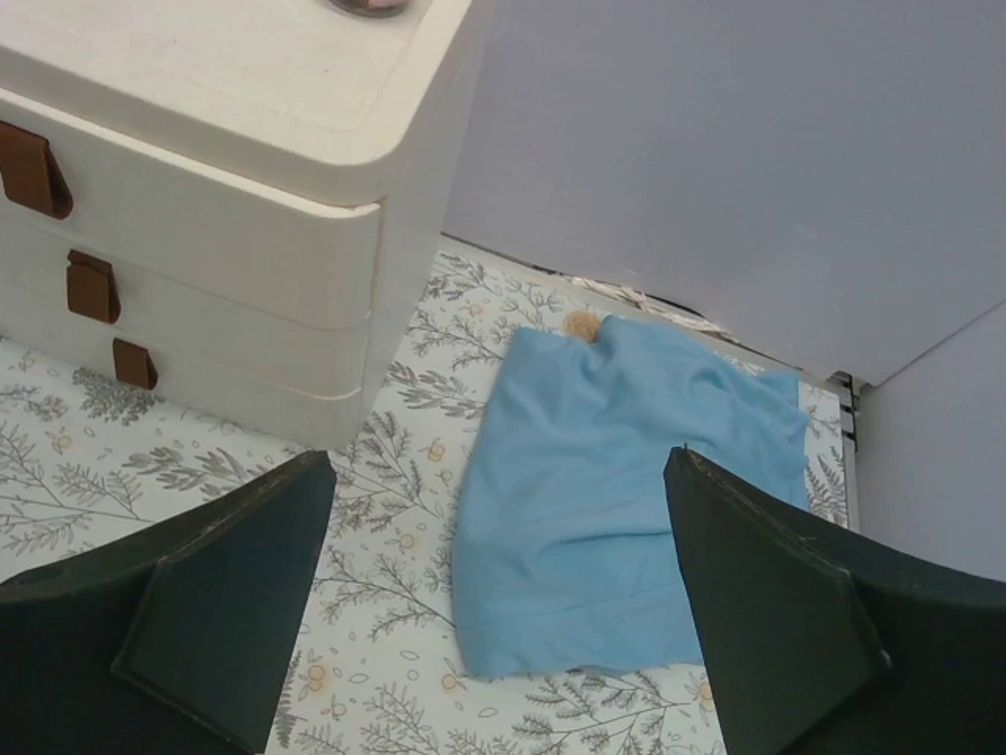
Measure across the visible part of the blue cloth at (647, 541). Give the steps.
Physical size ≈ 25.5 cm
Edge pixels: (647, 323), (647, 667)
Size in pixels = 667 − 323 = 344 px
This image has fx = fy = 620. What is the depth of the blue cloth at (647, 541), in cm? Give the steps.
Depth = focal length × physical size / size in pixels = 620 × 25.5 / 344 = 46.0 cm
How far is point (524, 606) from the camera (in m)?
0.36
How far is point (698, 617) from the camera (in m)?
0.13
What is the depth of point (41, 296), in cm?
34.2
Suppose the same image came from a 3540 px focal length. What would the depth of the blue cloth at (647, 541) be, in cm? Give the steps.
Depth = focal length × physical size / size in pixels = 3540 × 25.5 / 344 = 262.4 cm
